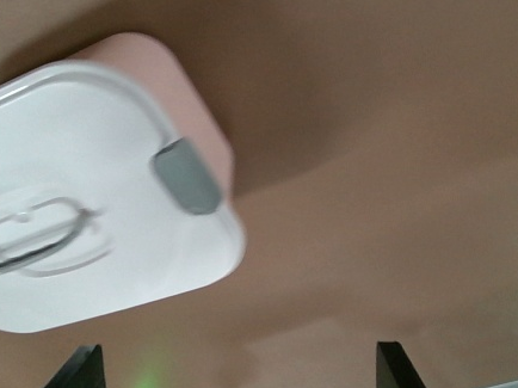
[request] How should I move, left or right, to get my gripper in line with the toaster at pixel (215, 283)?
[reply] Not visible
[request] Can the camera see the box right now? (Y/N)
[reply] Y
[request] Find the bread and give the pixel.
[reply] No bread in view
